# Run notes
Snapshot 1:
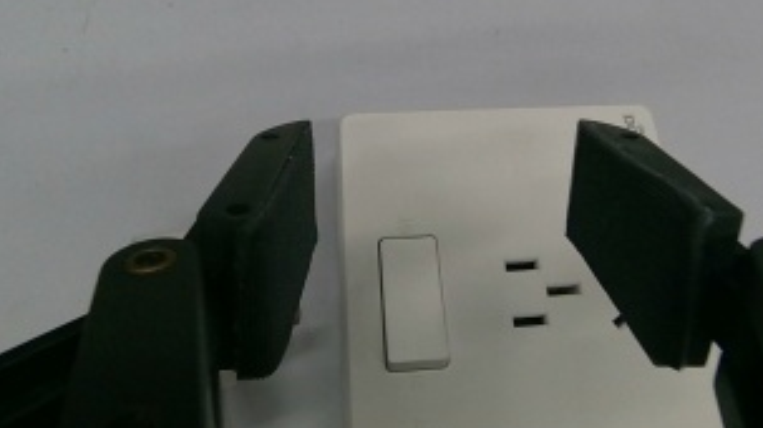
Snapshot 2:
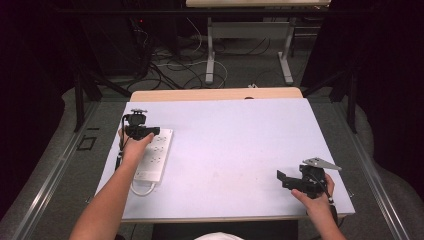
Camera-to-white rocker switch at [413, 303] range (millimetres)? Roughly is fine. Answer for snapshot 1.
approximately 124 mm
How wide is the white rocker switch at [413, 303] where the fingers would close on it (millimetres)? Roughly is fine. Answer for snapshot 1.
approximately 13 mm
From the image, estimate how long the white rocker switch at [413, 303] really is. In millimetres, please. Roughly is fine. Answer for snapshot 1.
approximately 29 mm
